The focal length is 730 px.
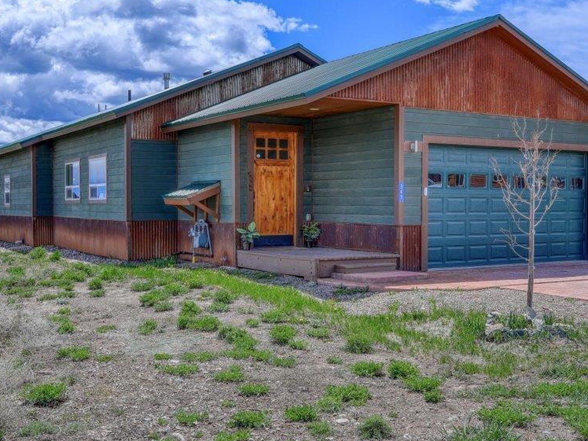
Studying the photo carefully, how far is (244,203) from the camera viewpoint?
49.7 feet

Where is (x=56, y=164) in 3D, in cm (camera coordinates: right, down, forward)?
(-741, -174, 2293)

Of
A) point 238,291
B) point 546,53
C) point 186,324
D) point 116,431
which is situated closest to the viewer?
point 116,431

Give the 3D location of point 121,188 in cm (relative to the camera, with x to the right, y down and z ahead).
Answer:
(-408, -76, 1735)

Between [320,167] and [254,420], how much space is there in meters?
10.7

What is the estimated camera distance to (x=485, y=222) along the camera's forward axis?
14.5 m

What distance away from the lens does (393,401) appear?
5.83 m

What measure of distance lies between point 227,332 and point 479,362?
2.81m

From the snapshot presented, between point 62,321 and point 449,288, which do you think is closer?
point 62,321

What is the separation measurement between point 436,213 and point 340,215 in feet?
6.86

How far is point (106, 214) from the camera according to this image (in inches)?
726

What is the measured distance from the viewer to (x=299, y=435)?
5.03m

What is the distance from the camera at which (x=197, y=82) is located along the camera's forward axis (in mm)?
17973

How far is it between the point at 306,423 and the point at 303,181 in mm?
10791

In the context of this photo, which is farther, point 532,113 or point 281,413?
point 532,113

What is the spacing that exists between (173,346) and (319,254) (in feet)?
20.2

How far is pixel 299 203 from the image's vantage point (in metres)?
15.8

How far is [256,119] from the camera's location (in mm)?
15210

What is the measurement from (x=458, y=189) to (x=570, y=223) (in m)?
3.40

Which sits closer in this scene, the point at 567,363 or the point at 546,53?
the point at 567,363

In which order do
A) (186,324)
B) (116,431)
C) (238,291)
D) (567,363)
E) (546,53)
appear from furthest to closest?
(546,53) → (238,291) → (186,324) → (567,363) → (116,431)

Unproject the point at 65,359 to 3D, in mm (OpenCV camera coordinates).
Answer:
(-2267, 1381, 7315)

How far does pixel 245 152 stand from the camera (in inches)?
596
